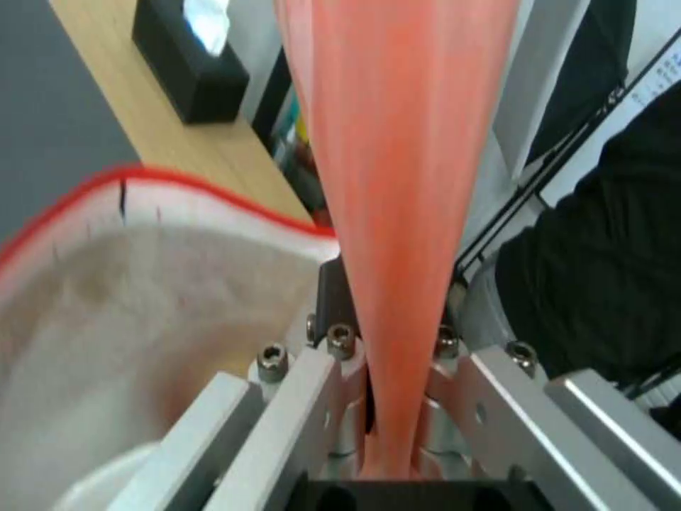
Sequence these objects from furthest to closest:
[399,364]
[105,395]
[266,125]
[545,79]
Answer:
[545,79] > [266,125] > [105,395] > [399,364]

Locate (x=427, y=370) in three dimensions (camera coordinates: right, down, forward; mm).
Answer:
(22, 22, 89)

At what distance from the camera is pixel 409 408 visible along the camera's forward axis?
0.091m

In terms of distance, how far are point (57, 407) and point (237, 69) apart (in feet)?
1.912

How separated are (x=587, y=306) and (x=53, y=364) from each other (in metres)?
0.686

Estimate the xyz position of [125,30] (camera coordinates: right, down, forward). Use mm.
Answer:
(-426, -331, 673)

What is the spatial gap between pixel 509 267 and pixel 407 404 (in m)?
0.696

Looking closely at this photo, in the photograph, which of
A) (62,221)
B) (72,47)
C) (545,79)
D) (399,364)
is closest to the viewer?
(399,364)

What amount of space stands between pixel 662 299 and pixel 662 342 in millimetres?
56

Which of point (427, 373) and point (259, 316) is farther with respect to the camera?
point (259, 316)

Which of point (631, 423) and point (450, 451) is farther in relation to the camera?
point (450, 451)

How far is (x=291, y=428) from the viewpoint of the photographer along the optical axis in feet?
0.216

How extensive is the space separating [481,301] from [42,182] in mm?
766

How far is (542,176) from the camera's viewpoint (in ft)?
6.976

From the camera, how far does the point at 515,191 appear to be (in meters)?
2.245

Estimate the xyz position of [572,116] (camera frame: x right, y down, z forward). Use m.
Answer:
(0.917, -0.411, 1.350)

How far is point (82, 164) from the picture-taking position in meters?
0.486

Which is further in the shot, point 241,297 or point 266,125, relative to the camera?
point 266,125

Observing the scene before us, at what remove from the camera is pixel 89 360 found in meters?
0.222

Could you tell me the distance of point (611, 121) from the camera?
1.875 metres

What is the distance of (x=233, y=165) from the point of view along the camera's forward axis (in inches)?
26.66

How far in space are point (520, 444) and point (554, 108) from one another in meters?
1.516

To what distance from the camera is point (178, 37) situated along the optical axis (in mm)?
604
